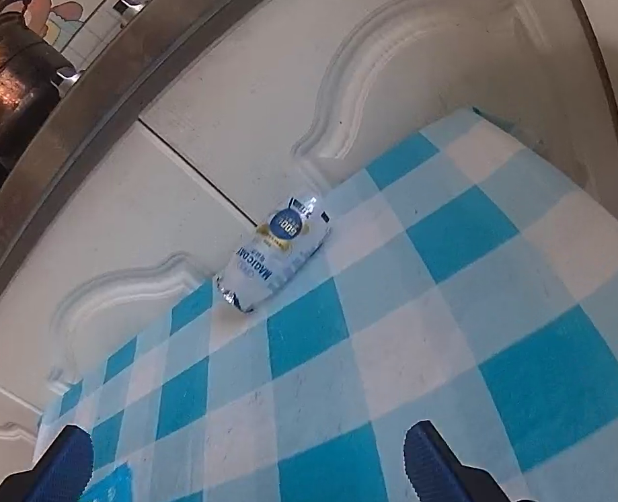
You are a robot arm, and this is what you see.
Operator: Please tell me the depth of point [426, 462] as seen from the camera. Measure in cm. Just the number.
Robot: 9.5
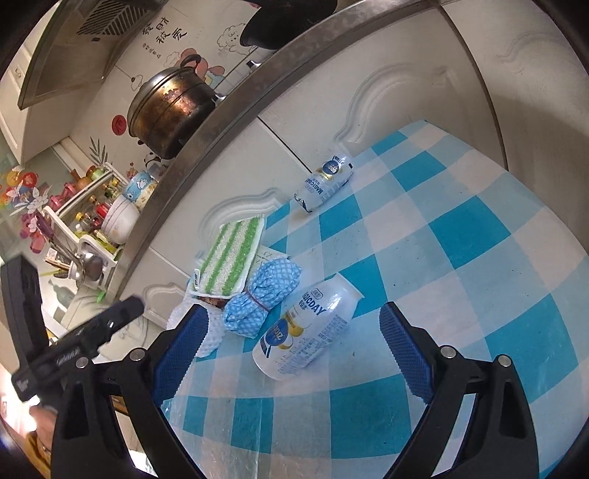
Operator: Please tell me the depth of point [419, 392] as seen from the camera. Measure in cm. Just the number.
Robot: 6.1
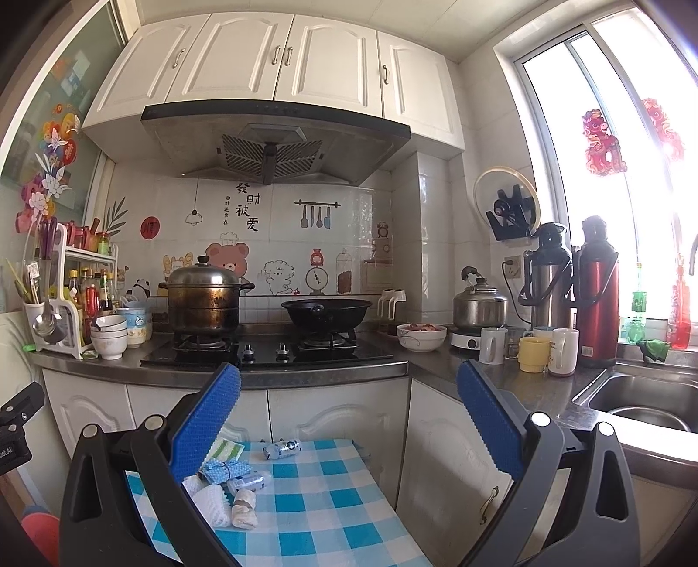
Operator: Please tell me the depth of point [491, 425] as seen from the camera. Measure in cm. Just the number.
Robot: 7.9
